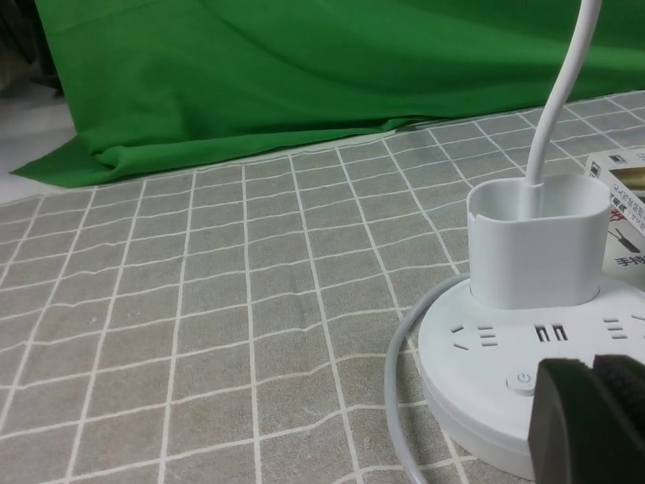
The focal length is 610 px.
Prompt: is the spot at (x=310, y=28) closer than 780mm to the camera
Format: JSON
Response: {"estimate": true}

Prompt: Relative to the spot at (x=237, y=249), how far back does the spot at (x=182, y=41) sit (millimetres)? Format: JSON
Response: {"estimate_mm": 118}

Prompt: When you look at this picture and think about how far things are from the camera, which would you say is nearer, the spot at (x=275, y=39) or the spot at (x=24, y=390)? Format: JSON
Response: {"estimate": "spot at (x=24, y=390)"}

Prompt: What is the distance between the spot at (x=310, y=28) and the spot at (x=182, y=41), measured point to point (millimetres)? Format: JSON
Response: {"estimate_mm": 122}

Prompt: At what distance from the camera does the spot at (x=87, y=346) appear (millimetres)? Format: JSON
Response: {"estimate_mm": 398}

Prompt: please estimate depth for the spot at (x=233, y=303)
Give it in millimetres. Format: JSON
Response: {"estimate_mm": 412}

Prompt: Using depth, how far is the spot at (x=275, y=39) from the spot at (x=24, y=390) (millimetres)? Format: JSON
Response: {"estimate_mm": 375}

